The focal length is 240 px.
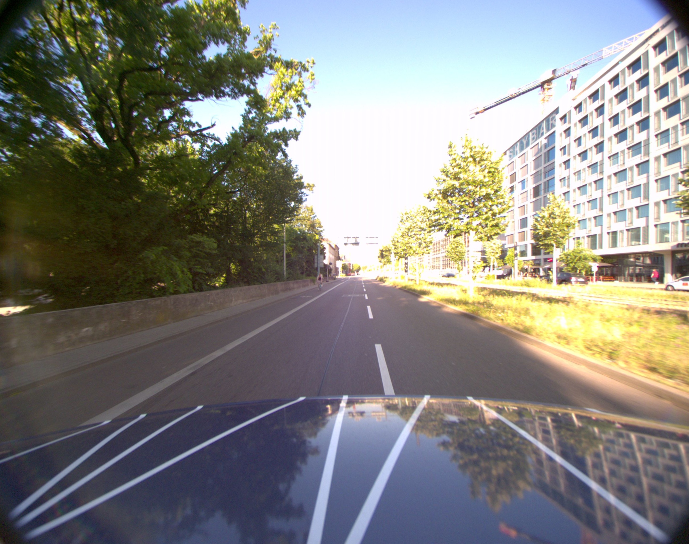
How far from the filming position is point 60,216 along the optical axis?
5537mm

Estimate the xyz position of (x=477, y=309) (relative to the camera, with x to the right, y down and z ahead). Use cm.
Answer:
(440, 116, 810)

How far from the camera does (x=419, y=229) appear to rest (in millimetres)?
20137

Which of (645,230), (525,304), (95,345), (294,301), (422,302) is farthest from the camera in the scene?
(645,230)

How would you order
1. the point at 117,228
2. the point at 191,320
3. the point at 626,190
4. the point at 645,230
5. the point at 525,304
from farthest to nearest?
1. the point at 626,190
2. the point at 645,230
3. the point at 525,304
4. the point at 191,320
5. the point at 117,228

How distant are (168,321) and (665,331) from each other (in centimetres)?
1212

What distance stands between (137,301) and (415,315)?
9052 millimetres

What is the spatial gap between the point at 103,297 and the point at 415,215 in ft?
64.8

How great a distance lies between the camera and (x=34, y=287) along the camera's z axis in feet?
17.6

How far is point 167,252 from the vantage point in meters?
8.08

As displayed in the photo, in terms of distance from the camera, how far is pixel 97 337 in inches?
205

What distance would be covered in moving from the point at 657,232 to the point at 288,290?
4588 cm

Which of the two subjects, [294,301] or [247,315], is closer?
[247,315]

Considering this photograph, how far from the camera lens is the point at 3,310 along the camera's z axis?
5167 mm

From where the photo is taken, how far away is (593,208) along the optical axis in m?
38.4

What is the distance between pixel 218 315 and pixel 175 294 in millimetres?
2176

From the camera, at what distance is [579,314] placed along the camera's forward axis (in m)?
7.35

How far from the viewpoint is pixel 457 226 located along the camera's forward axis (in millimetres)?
11275

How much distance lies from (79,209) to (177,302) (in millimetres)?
3231

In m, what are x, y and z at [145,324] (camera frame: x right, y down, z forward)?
(-5.31, 1.31, 6.42)

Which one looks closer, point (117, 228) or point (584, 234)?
point (117, 228)

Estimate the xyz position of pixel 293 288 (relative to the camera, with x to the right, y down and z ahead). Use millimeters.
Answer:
(-4380, 1152, 20340)

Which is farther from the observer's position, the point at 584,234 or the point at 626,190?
the point at 584,234
